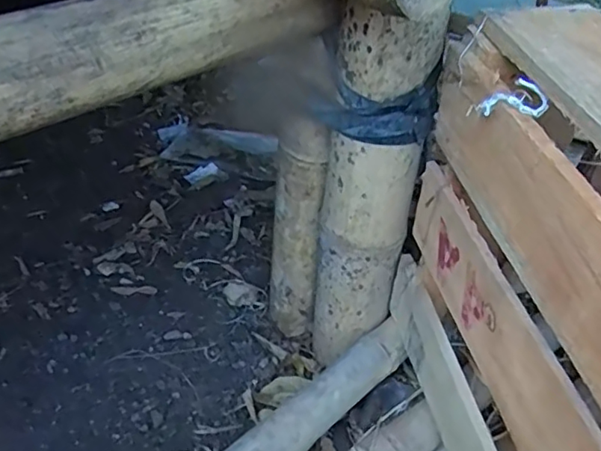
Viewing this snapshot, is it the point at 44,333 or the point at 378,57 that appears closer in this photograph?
the point at 378,57

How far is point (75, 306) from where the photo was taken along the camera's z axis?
746 mm

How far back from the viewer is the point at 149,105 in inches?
47.45

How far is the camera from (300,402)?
0.548 m

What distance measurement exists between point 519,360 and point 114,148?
873 millimetres

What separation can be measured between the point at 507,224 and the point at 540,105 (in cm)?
7.5

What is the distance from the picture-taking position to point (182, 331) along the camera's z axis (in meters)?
0.722

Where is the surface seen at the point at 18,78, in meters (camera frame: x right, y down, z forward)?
(-0.158, -0.082, 0.319)

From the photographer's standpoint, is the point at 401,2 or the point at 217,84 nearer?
the point at 401,2

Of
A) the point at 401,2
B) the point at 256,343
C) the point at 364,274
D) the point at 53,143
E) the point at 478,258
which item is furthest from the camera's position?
the point at 53,143

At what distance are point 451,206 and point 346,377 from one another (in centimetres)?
21.8

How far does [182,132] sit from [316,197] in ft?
2.009

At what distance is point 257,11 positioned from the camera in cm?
41.1

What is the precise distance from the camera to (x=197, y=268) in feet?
2.700

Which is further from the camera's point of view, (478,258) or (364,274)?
(364,274)

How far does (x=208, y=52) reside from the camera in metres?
0.397

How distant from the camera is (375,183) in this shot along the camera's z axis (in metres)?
0.506

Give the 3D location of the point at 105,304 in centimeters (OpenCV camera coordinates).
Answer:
(-25.6, 10.3, 74.7)

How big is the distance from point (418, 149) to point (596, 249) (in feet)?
0.762

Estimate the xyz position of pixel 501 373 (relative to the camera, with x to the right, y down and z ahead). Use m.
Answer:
(0.144, 0.106, 0.409)

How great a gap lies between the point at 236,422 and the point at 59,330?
25.9cm

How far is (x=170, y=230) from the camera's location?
0.891 meters

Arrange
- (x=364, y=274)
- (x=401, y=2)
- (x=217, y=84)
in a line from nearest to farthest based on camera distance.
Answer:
(x=401, y=2) < (x=364, y=274) < (x=217, y=84)
